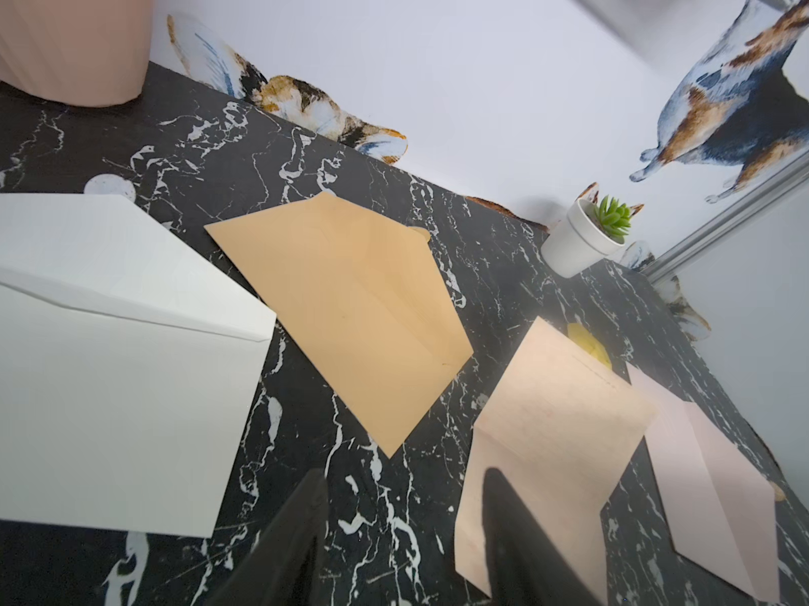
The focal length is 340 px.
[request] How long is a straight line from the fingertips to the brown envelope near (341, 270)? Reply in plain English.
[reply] Straight-line range from the fingertips to the brown envelope near (341, 270): 23.1 centimeters.
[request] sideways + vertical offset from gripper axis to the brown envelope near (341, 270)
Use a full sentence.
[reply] To center the brown envelope near (341, 270) on the tool axis, the gripper moves 5.9 centimeters left and 3.2 centimeters down.
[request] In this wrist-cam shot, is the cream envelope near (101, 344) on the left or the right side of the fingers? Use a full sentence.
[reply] To line up with the cream envelope near (101, 344), the gripper must shift left.
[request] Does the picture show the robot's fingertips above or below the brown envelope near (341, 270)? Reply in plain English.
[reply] In the picture, the robot's fingertips are below the brown envelope near (341, 270).
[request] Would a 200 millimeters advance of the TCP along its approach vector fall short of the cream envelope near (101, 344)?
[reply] No
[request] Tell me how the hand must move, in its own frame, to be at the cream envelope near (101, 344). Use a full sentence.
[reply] The hand-frame displacement from the fingertips to the cream envelope near (101, 344) is 17.0 centimeters left, 2.0 centimeters down and 9.5 centimeters forward.
